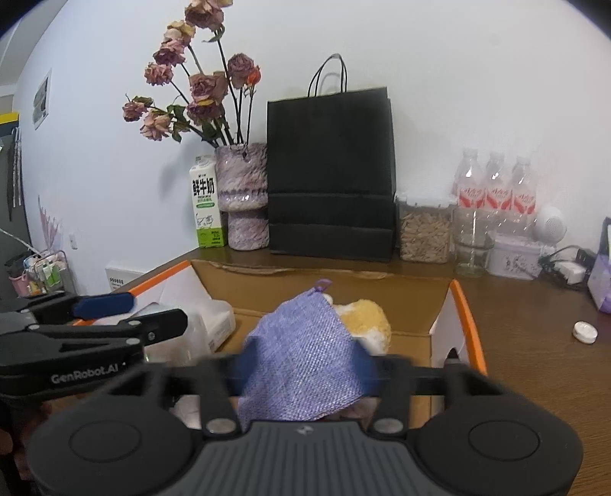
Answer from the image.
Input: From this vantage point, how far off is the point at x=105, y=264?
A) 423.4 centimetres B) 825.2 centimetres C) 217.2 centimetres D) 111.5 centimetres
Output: D) 111.5 centimetres
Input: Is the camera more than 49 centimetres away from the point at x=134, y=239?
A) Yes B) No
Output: A) Yes
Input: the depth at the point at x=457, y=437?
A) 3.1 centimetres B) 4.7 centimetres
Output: B) 4.7 centimetres
